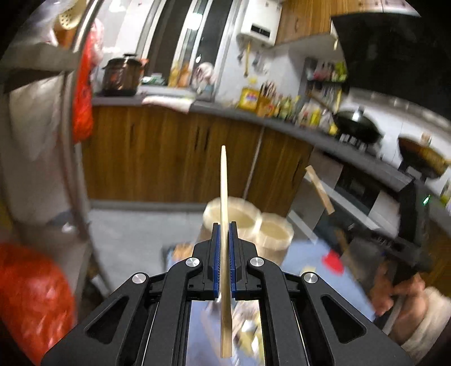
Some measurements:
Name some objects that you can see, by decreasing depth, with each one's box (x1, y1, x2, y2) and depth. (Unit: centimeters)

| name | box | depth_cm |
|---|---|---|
| yellow container | [238, 87, 260, 111] | 135.3 |
| condiment bottle | [177, 63, 191, 88] | 130.3 |
| condiment bottle | [168, 62, 180, 88] | 124.4 |
| wooden cabinet | [83, 106, 261, 203] | 99.0 |
| wooden cabinet | [247, 129, 312, 217] | 94.7 |
| white cloth | [142, 96, 194, 114] | 88.0 |
| black wok | [308, 93, 383, 144] | 66.5 |
| beige cup | [255, 213, 294, 266] | 31.5 |
| beige cup | [198, 197, 261, 242] | 27.0 |

